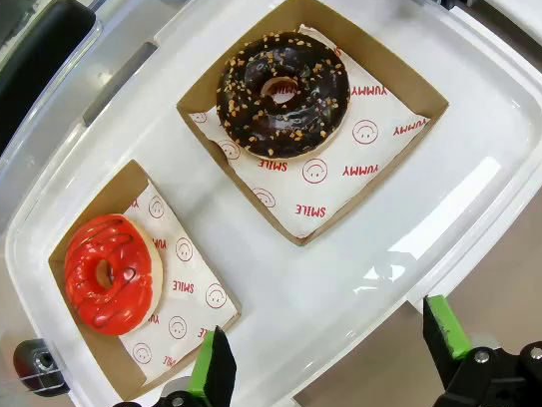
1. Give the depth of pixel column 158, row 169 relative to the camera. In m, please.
0.262 m
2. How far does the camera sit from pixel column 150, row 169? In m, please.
0.264 m
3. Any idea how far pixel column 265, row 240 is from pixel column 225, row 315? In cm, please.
5.8 cm
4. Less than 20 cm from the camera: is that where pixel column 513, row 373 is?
yes
